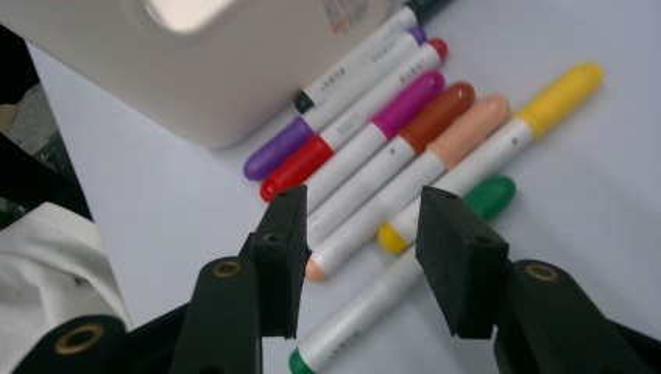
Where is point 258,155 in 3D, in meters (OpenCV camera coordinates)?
(-0.041, -0.019, 0.193)

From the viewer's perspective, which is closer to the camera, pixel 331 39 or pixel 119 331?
pixel 119 331

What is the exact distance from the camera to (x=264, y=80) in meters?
0.180

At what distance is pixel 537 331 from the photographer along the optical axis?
0.055m

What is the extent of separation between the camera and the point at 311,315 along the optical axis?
0.171 meters

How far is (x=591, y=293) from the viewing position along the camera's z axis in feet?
0.469

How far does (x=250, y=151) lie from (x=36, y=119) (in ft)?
5.556

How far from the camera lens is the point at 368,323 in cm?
15.4

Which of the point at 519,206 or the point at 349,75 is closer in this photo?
the point at 519,206

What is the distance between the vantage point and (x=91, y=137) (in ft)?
0.842

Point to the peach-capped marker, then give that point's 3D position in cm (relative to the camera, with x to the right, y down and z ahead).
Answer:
(406, 187), at (3.8, 0.0, 16.7)

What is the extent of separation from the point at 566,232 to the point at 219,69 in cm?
17.7

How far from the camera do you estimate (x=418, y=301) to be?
0.160 metres

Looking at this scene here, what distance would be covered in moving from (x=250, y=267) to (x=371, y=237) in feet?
0.355

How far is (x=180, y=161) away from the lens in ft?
0.741

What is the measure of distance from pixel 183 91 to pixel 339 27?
88mm

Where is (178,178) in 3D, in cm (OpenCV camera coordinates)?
(-9.9, -0.7, 22.1)

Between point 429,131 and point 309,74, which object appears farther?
point 309,74
